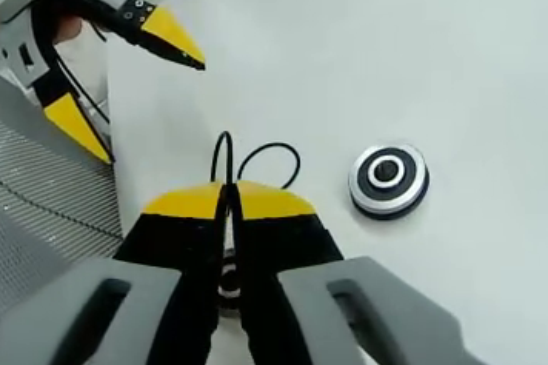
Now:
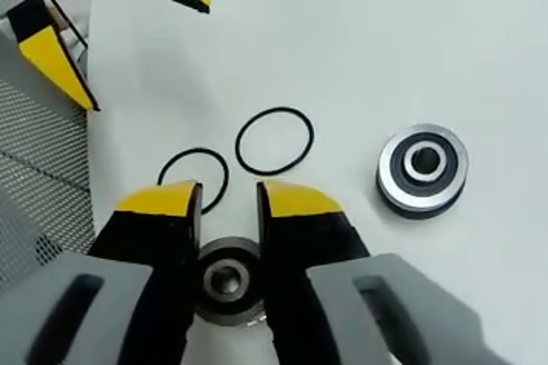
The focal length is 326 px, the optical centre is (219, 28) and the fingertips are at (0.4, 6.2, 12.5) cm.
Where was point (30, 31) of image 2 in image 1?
[52, 98]
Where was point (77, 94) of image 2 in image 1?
[97, 150]
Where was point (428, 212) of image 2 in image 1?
[394, 213]
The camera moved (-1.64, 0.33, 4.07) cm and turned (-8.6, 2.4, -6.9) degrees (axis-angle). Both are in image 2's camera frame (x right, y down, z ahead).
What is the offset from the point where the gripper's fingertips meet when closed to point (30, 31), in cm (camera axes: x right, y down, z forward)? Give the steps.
Same point in image 1: (52, 98)
Lens distortion: too large to triangulate
Depth by eye ~ 14.2 cm
Right of the camera ~ -9.4 cm
Down from the camera ~ 0.1 cm
Offset = (right, down, depth) - fingertips = (-9.4, 0.1, 14.2) - (0.4, 6.2, 12.5) = (-9.8, -6.1, 1.7) cm
Would the fingertips close on that exact spot? no
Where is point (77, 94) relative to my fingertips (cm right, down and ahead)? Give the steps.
Same point in image 1: (97, 150)
Lens distortion: too large to triangulate
Depth by eye ~ 13.8 cm
Right of the camera ~ -6.5 cm
Down from the camera ~ 3.0 cm
Offset = (right, down, depth) - fingertips = (-6.5, 3.0, 13.8) - (0.4, 6.2, 12.5) = (-6.9, -3.2, 1.3) cm
Would the fingertips close on that exact spot? no
